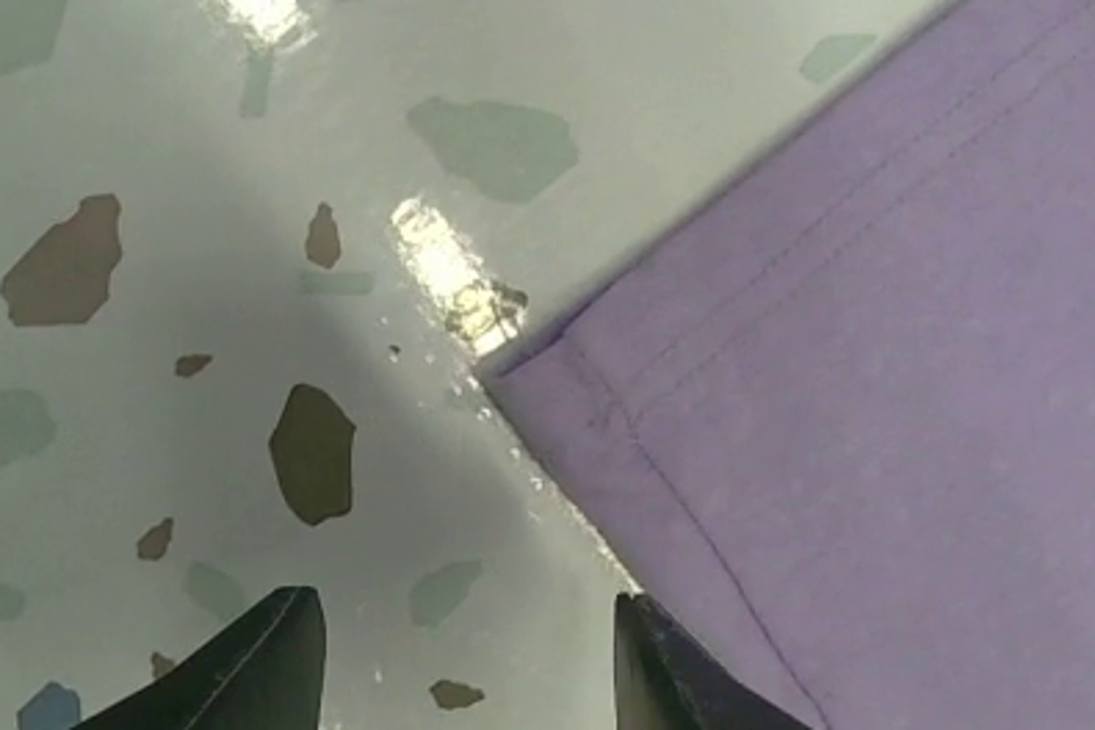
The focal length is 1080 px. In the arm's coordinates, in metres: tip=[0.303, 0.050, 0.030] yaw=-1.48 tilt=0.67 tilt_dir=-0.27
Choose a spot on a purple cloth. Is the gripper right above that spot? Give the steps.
Purple cloth: at (988, 427)
Spot straight below the gripper: (433, 564)
Gap right in the image ≈ 0.101 m
Gap up in the image ≈ 0.016 m
Image right, in the arm's axes = (cos(yaw), sin(yaw)) = (cos(-1.48), sin(-1.48)) = (0.091, -0.996)
Image up, in the arm's axes = (-sin(yaw), cos(yaw)) = (0.996, 0.091)
Move = gap right * image right + gap up * image up = 0.101 * (0.091, -0.996) + 0.016 * (0.996, 0.091) = (0.025, -0.099) m
Goal = tip + move = (0.303, 0.050) + (0.025, -0.099) = (0.328, -0.049) m
Length of the move = sqrt(0.025^2 + (-0.099)^2) = 0.102 m
Lined up (within 0.02 m)? 0.102 >= 0.02, so no
